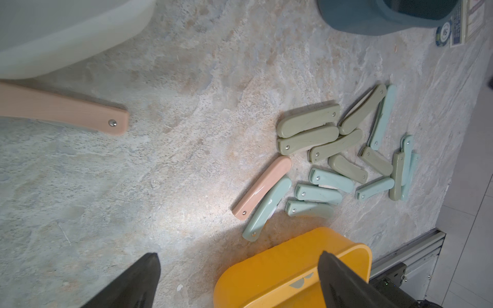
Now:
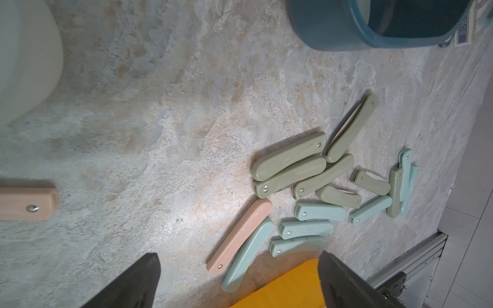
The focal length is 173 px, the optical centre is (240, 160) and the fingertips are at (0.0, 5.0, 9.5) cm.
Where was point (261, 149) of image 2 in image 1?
[286, 111]
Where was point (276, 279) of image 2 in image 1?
[288, 241]
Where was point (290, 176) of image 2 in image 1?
[308, 138]
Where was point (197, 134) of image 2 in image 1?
[237, 87]
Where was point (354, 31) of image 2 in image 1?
[373, 7]
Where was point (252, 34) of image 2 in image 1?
[286, 10]
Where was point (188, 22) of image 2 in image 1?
out of view
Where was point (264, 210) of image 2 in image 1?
[285, 166]
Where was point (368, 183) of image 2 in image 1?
[374, 160]
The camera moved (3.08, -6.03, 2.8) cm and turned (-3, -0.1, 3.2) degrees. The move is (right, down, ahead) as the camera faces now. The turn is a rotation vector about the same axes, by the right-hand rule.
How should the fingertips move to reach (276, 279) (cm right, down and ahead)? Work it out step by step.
In image 1: (288, 241)
Lens distortion: small
Without the rotation = (288, 241) rotated by (3, 0.1, -3.2) degrees = (291, 228)
Parallax in y = 228 - 279 = -51 px
Pixels from centre = 228 - 160 = 68 px
Depth = (focal length * move down - pixels from centre * move ahead) / parallax = (173 * (-6.03) - 68 * 2.8) / (-51) = (-1043.19 - 190.4) / (-51) = -1233.59 / (-51) = 24.2 cm
Right of the camera ≈ 5.1 cm
Down from the camera ≈ 15.7 cm
From the fingertips = (right, down, depth) - fingertips = (5.1, 15.7, 24.2) - (0.0, 5.0, 9.5) = (5.1, 10.7, 14.7) cm
Between the fingers? no
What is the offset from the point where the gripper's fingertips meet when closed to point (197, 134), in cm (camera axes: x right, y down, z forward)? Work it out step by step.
In image 1: (237, 87)
Lens distortion: small, but non-square pixels can throw off triangulation
Depth ≈ 15.2 cm
Right of the camera = (x - centre x) * depth / focal length = (197 - 240) * 15.2 / 173 = -3.8 cm
Down from the camera = (y - centre y) * depth / focal length = (134 - 160) * 15.2 / 173 = -2.3 cm
From the fingertips = (right, down, depth) - fingertips = (-3.8, -2.3, 15.2) - (0.0, 5.0, 9.5) = (-3.8, -7.3, 5.7) cm
Between the fingers? no
